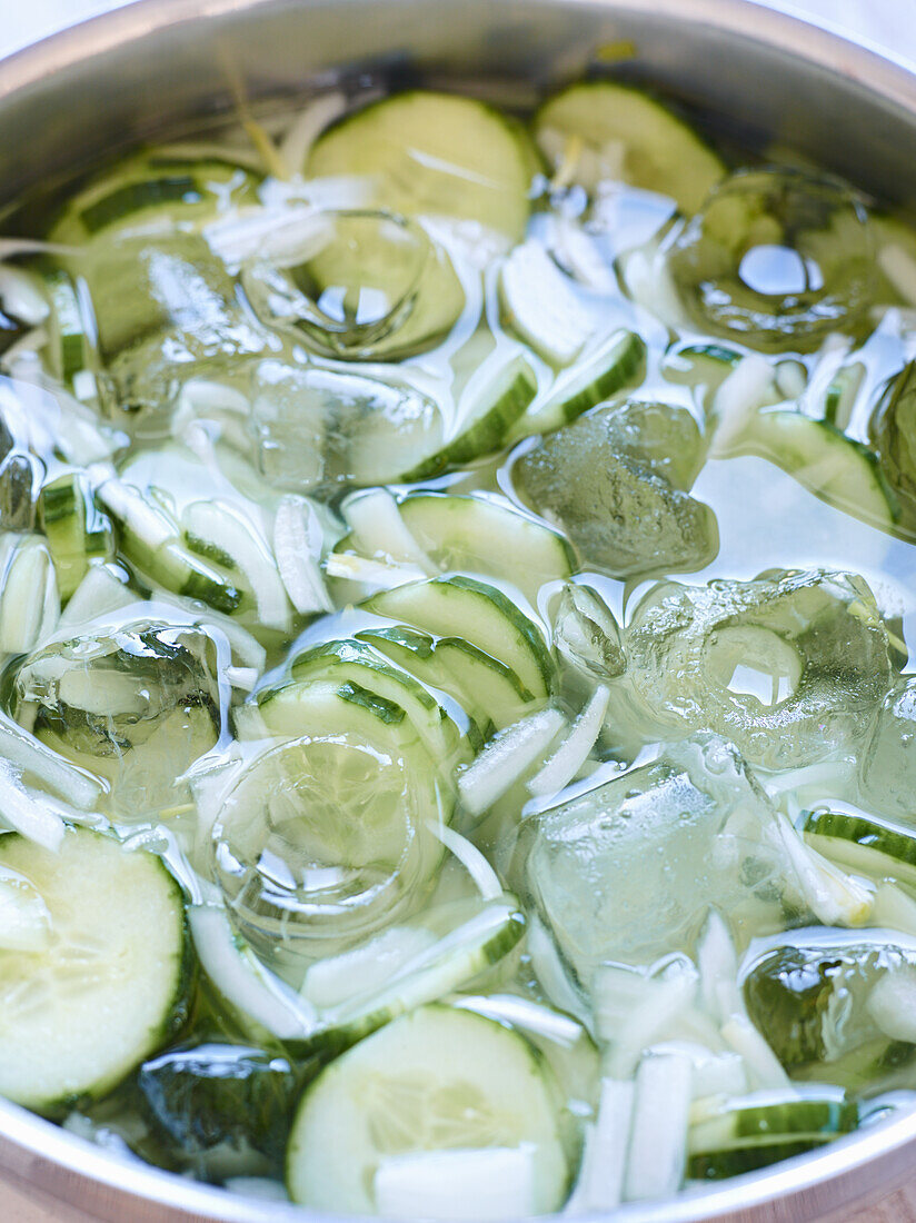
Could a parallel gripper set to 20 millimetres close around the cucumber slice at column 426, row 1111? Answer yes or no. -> No.
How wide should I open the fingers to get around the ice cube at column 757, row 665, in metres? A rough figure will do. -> 0.03 metres.
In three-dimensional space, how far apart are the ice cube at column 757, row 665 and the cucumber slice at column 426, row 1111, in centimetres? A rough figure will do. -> 10 centimetres.
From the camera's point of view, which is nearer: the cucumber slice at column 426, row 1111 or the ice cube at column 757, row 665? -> The cucumber slice.
